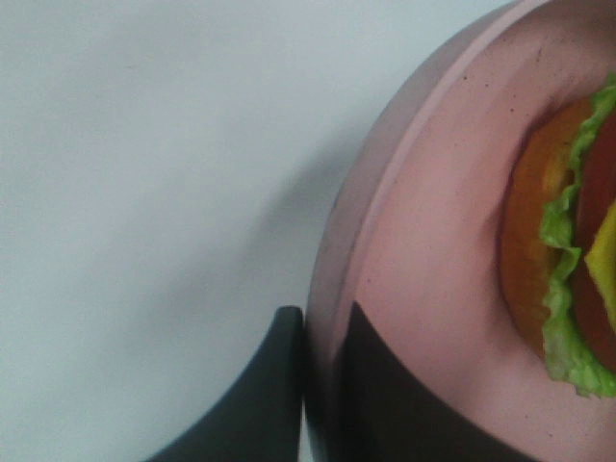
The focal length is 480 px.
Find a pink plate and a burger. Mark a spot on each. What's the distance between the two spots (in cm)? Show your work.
Pink plate: at (409, 245), depth ≈ 13.6 cm
Burger: at (556, 269), depth ≈ 13.8 cm
Offset across the image ≈ 4.3 cm
Depth offset = 13.8 - 13.6 = 0.2 cm
Total distance = sqrt(offset across the image^2 + depth offset^2) = sqrt(4.3^2 + 0.2^2) = 4.3 cm
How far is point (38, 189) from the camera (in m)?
0.231
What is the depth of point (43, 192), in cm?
23.2
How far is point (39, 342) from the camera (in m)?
0.232
